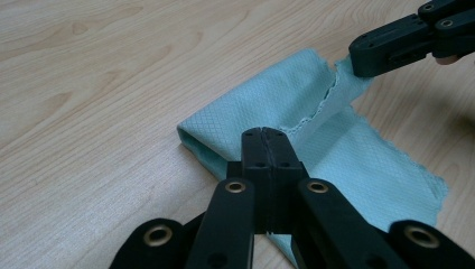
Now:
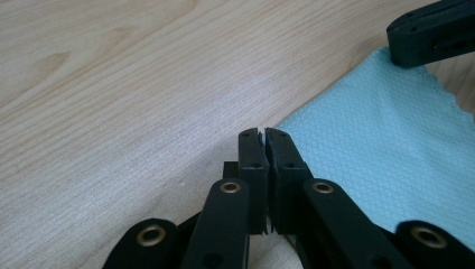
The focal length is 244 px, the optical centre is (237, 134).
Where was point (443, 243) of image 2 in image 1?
on the gripper
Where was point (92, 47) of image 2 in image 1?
[89, 87]
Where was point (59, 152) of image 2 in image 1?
[68, 168]
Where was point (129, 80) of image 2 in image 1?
[120, 110]
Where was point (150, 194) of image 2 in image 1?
[142, 194]
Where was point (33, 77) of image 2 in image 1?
[43, 113]
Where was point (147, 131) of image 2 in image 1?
[137, 148]
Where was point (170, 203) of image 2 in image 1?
[158, 199]
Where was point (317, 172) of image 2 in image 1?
hidden
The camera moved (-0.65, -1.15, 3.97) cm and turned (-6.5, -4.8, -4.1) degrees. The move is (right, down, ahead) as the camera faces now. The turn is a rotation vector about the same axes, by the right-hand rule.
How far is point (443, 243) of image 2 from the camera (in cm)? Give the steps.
In image 1: it moves with the camera, so can't triangulate
Estimated depth ≈ 5.3 cm
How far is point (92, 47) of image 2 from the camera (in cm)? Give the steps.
In image 1: (89, 87)
Lens distortion: small
Corrected for the turn = (89, 87) rotated by (6.5, 4.8, 4.1) degrees = (116, 51)
Shift in x = 116 - 92 = 24 px
Pixels from centre = 116 - 237 = -121 px
Depth = (focal length * move right - pixels from centre * move ahead) / shift = (244 * (-0.65) - (-121) * 3.97) / 24 = (-158.6 - (-480.37)) / 24 = 321.77 / 24 = 13.4 cm
